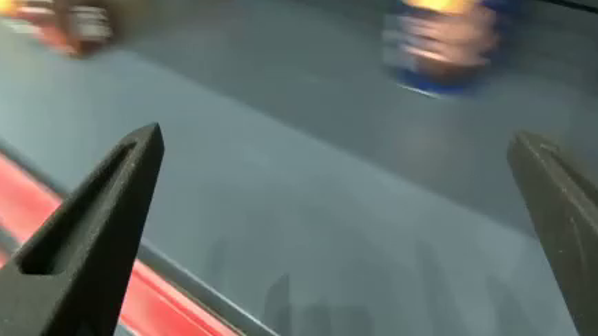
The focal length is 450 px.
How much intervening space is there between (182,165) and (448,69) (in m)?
0.201

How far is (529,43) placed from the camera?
1.187 ft

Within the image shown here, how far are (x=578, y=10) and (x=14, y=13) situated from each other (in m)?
0.453

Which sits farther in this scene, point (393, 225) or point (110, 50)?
point (110, 50)

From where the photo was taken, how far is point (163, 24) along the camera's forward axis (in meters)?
0.421

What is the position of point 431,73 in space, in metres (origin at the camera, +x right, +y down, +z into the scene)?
(0.100, -0.071, 0.338)

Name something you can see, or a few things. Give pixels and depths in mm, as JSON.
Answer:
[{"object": "shelf", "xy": [280, 182], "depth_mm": 286}]

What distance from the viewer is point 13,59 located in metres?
0.380

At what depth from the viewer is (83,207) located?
0.094 meters

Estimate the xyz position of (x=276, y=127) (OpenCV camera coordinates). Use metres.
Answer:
(-0.016, -0.029, 0.321)

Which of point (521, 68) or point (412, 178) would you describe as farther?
point (521, 68)

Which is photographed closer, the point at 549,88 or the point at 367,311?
the point at 367,311

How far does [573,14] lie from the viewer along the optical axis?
333 mm

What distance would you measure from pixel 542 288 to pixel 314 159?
14.9 centimetres

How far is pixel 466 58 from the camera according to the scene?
1.074ft

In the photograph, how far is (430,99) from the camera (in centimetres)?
34.2

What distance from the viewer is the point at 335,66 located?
0.374 m

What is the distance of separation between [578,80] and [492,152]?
120 millimetres
